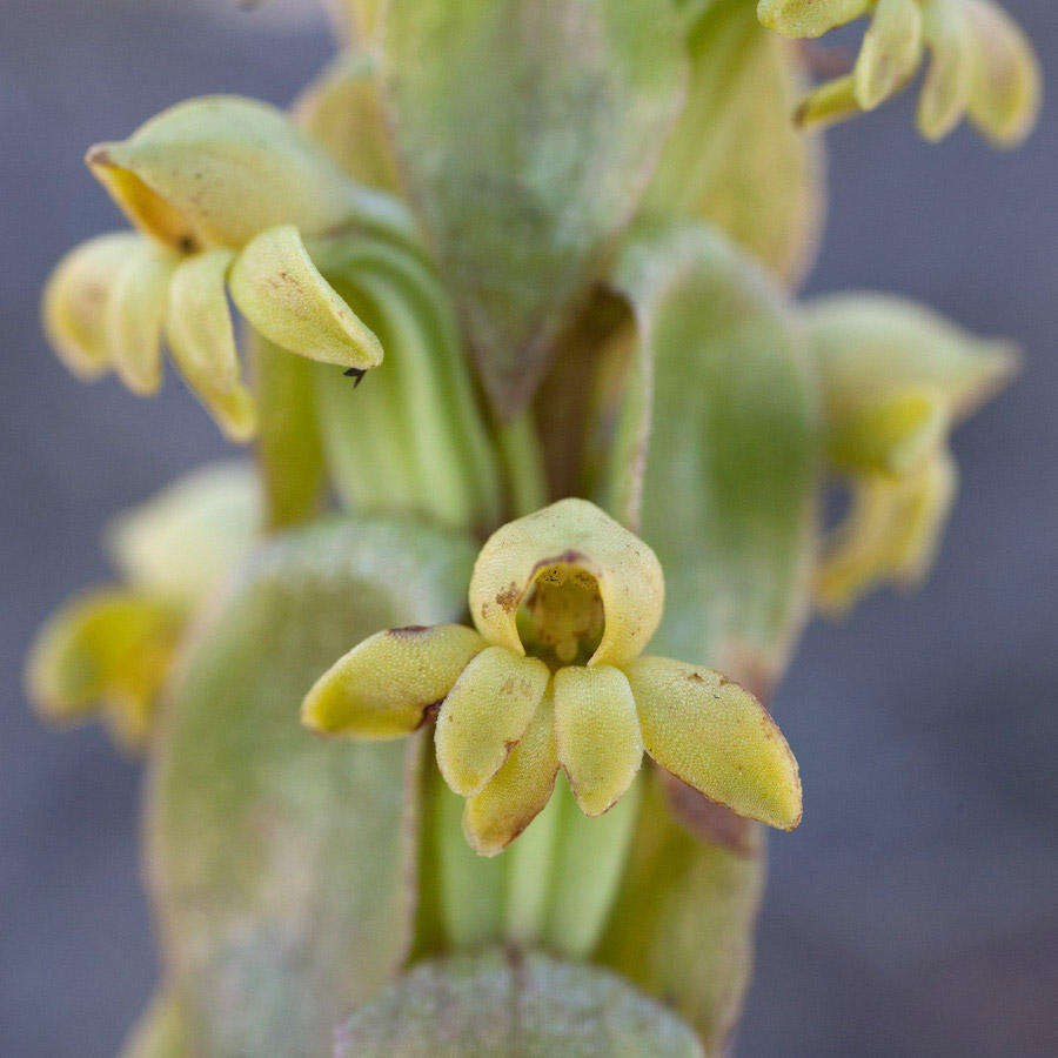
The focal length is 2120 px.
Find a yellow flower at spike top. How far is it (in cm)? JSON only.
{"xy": [560, 687], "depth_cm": 7.6}
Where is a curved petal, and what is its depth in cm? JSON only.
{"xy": [208, 341], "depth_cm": 8.2}
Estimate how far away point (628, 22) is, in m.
0.087
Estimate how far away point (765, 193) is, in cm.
10.3
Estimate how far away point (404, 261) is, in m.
0.090
